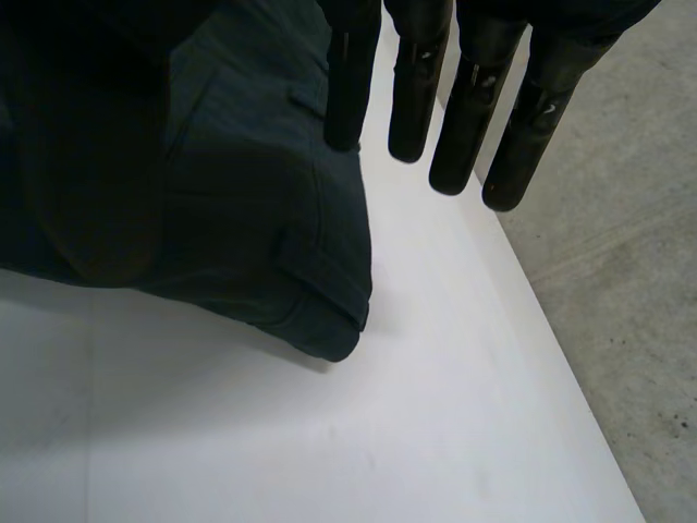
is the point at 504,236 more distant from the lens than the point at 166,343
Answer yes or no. yes
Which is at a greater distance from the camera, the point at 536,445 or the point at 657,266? the point at 657,266
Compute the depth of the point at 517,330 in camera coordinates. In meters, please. ~0.472 m
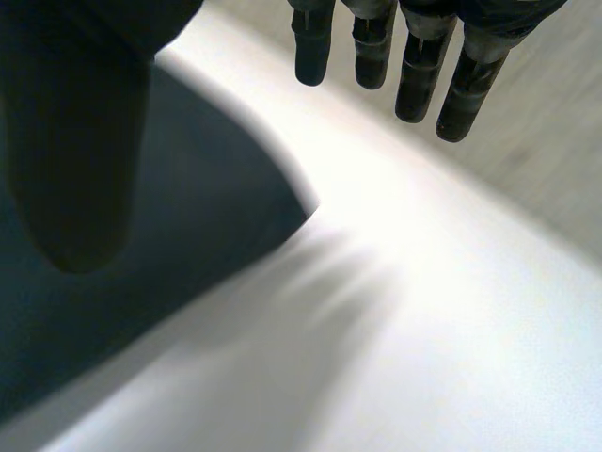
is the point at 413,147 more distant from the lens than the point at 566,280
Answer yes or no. yes
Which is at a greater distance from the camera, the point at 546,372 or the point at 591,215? the point at 591,215
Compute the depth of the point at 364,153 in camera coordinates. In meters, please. ~0.575 m
